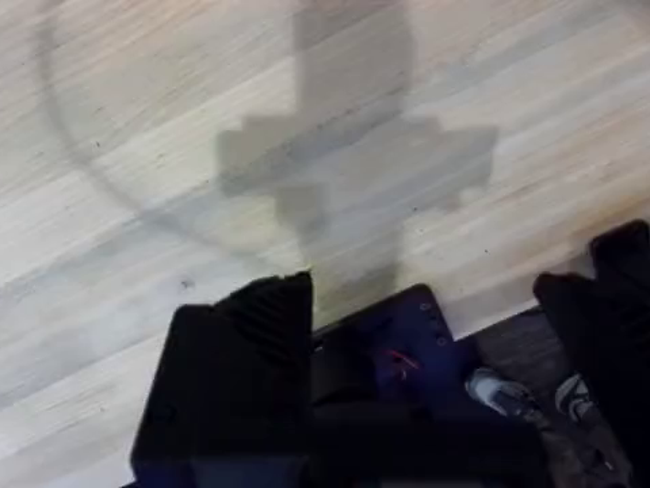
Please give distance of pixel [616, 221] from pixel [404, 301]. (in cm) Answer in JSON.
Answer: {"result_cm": 17.7}
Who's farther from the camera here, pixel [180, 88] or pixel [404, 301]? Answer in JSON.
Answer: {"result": "pixel [404, 301]"}
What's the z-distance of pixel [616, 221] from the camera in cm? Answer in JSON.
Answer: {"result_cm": 39.1}
